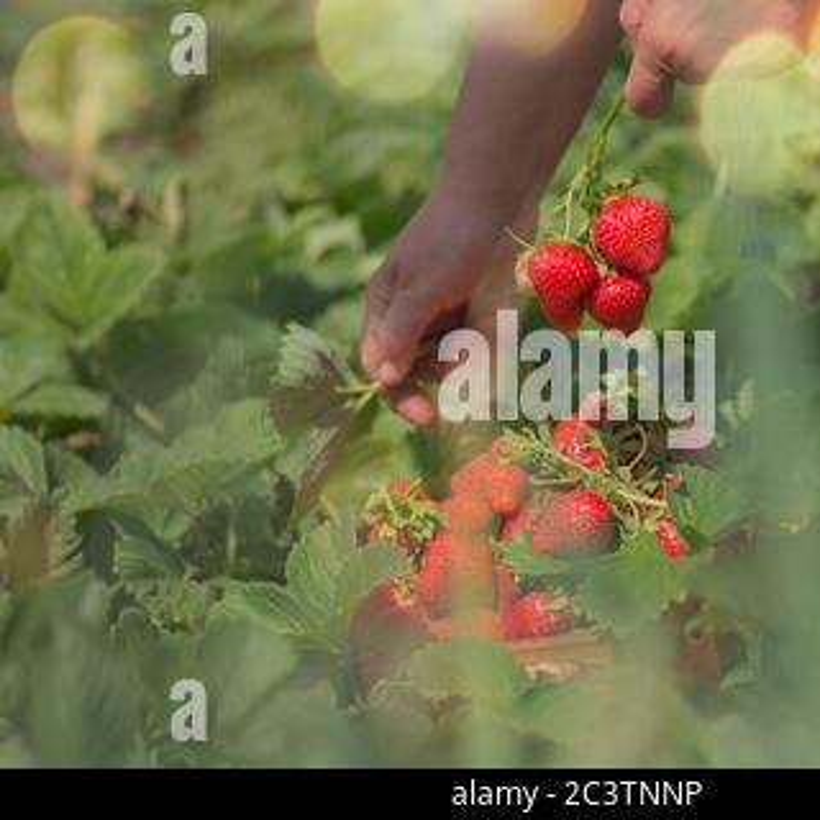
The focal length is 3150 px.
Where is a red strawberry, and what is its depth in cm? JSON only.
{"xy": [562, 283], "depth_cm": 142.7}
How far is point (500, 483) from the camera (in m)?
1.425
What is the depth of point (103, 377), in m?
1.798
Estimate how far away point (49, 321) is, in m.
1.805
